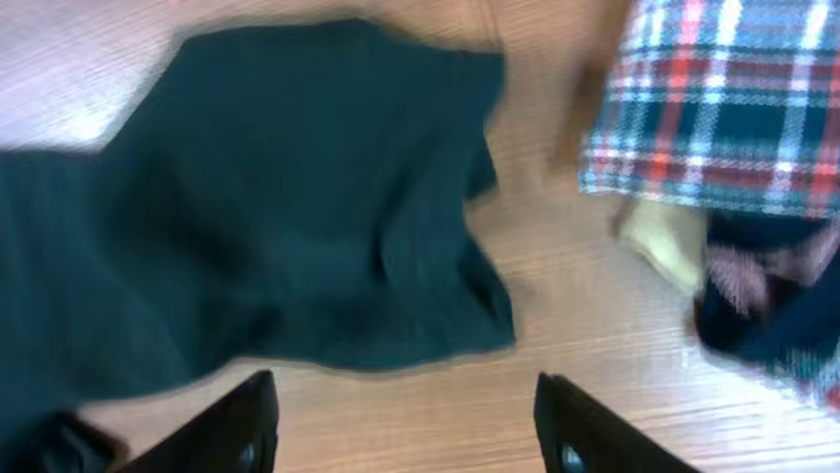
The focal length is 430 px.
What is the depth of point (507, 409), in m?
0.22
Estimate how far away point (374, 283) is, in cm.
21.3
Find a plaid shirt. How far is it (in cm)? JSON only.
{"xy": [715, 137], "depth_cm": 15.4}
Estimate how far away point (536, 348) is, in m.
0.21
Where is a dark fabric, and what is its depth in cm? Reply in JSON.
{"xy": [252, 235], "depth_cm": 21.8}
